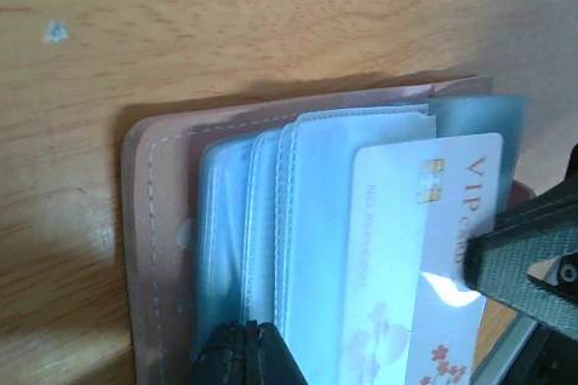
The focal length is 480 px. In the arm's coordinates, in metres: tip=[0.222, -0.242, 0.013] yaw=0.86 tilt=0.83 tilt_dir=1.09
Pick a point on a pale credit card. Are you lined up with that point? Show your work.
Pale credit card: pixel (421, 271)
Spot straight below the gripper: (214, 331)
Gap right in the picture ≈ 0.059 m
Gap up in the picture ≈ -0.002 m
Picture right, in the arm's axes = (cos(yaw), sin(yaw)) = (cos(0.86), sin(0.86)) = (0.652, 0.758)
Picture up, in the arm's axes = (-sin(yaw), cos(yaw)) = (-0.758, 0.652)
Move = gap right × picture right + gap up × picture up = 0.059 × (0.652, 0.758) + (-0.002) × (-0.758, 0.652) = (0.040, 0.043) m
Target = tip + move = (0.222, -0.242) + (0.040, 0.043) = (0.262, -0.199) m
Distance to move = √(0.040² + 0.043²) = 0.059 m
Lined up (within 0.02 m)? 0.059 ≥ 0.02, so no
